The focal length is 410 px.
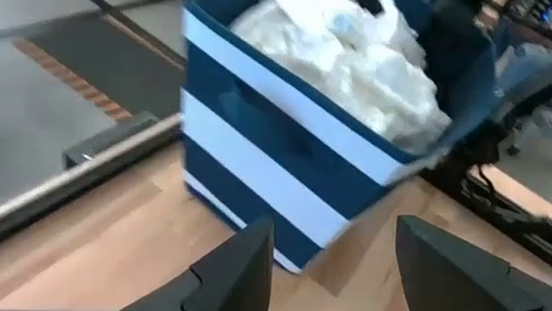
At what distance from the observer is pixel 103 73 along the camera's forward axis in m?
1.926

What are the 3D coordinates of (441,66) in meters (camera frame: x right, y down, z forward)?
(0.236, -0.127, 0.570)

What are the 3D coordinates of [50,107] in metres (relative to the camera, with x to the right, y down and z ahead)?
(-0.911, -0.193, 1.685)

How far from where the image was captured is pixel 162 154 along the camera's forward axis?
601mm

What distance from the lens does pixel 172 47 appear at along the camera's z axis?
2253 millimetres

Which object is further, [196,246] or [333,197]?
[196,246]

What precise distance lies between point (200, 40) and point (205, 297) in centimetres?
36.7

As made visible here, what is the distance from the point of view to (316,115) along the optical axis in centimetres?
35.9

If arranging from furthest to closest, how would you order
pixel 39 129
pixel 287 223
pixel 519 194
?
pixel 39 129
pixel 519 194
pixel 287 223

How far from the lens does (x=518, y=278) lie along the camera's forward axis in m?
0.067

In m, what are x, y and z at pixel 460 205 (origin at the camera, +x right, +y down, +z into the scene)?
(0.333, 0.091, 0.716)

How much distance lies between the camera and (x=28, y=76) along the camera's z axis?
177.6 centimetres

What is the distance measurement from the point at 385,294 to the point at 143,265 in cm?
31.1

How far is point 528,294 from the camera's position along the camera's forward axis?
0.062 meters

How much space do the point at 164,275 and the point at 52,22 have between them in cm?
207.3

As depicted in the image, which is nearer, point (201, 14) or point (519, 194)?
point (201, 14)

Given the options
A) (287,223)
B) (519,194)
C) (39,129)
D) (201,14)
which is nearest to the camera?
(201,14)

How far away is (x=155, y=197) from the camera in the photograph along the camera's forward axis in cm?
54.3

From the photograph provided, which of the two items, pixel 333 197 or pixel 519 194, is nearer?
pixel 333 197

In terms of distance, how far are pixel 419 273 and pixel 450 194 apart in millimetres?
703

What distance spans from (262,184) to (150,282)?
0.546 ft

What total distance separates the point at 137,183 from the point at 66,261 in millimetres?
136

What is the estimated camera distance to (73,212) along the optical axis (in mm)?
493
